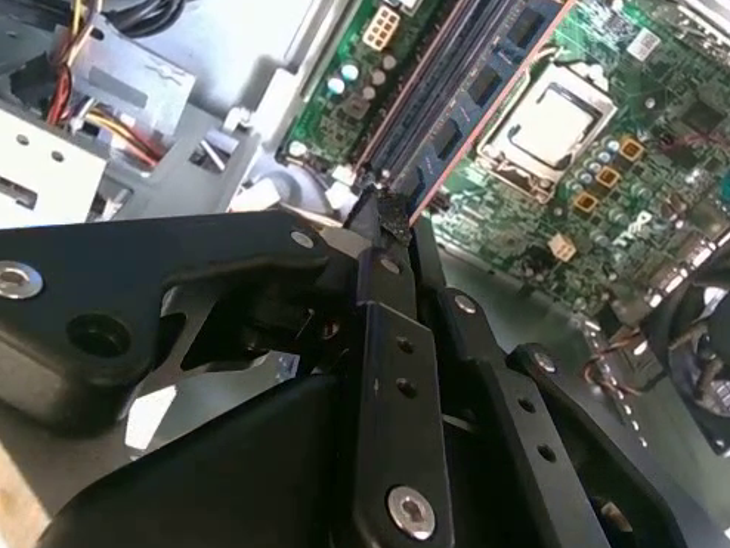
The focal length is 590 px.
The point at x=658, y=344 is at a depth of 304 mm.
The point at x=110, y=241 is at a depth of 85 mm.
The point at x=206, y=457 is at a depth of 66 mm.
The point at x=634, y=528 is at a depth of 90 mm.
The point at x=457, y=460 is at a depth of 85 mm.
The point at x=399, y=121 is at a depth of 301 mm.
